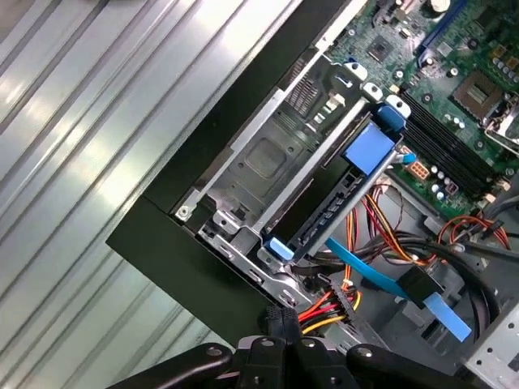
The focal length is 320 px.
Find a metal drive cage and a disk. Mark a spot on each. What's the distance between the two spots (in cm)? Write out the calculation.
Metal drive cage: pixel (268, 162), depth ≈ 35.2 cm
Disk: pixel (328, 212), depth ≈ 20.5 cm
Offset across the image ≈ 6.0 cm
Depth offset = 35.2 - 20.5 = 14.7 cm
Distance = √(offset across the image² + depth offset²) = √(6.0² + 14.7²) = 15.9 cm
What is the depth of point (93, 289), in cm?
35.7
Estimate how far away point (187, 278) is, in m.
0.183
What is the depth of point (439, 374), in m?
0.096
